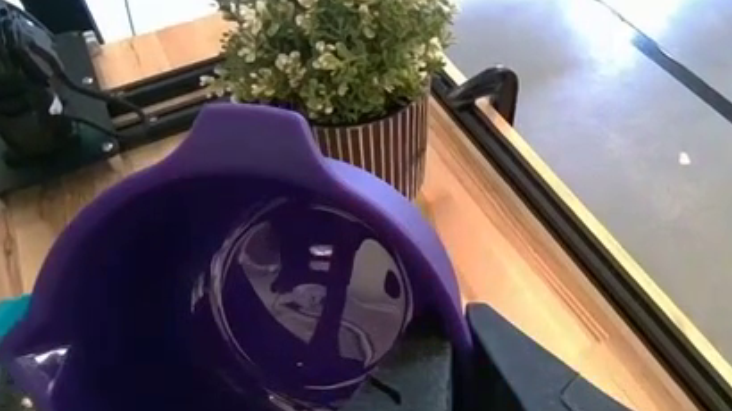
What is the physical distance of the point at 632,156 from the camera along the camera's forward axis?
176.6cm

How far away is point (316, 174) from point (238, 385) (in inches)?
2.60

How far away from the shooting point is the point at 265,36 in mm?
377

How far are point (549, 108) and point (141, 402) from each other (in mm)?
1976

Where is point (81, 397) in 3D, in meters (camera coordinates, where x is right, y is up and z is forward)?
(-0.054, -0.037, 0.112)

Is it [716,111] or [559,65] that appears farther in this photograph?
[559,65]

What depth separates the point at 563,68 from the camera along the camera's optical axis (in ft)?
6.804

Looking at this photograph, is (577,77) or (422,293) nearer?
(422,293)

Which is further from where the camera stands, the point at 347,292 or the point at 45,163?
the point at 45,163

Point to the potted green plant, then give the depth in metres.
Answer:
(340, 15), 0.356 metres

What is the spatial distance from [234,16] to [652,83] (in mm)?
1962

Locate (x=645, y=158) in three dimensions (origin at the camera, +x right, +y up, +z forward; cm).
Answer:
(87.8, 14.8, 175.7)

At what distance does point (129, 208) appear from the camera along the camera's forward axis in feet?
0.348

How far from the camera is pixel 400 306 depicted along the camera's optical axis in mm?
125

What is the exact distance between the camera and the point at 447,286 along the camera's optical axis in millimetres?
90

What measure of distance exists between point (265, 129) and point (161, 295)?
5.3 centimetres

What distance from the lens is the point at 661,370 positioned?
0.400 metres

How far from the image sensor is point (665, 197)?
5.414 ft
